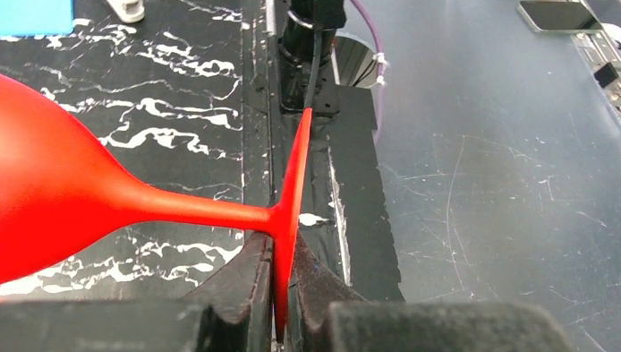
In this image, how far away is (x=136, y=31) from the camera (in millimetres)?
454

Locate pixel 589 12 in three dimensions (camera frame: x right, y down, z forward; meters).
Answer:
(0.484, -0.284, 0.708)

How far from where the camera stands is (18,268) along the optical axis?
110mm

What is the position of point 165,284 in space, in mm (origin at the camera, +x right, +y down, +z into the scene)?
(-123, 92, 317)

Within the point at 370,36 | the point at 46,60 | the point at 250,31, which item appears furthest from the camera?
the point at 370,36

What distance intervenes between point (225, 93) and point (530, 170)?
38.0 cm

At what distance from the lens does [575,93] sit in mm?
593

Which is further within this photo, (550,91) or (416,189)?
(550,91)

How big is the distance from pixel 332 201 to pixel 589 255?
0.976 ft

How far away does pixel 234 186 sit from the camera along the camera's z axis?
1.248ft

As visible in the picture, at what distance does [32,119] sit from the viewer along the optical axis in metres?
0.11

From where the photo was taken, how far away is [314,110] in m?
0.44

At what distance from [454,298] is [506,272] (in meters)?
0.07

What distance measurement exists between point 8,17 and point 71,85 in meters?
0.12

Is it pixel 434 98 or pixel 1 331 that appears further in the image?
pixel 434 98

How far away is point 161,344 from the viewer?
30mm

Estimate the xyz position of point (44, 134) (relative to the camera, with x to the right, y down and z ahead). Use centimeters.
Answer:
(-7.8, -1.2, 10.8)

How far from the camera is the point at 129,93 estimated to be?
40.7 centimetres

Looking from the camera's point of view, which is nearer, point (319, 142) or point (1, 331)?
point (1, 331)

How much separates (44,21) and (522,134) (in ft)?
1.97

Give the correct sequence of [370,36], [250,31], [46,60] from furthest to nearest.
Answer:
[370,36]
[250,31]
[46,60]

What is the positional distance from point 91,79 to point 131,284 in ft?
0.77

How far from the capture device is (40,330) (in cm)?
3.0
